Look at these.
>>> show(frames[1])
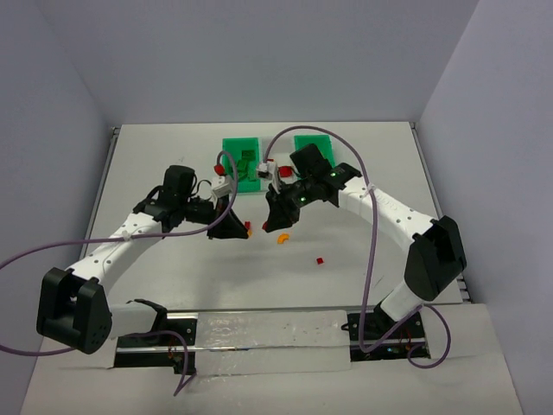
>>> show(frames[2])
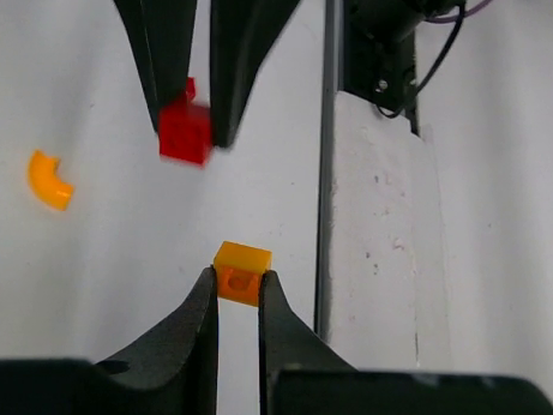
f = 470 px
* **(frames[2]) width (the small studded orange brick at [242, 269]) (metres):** 0.015
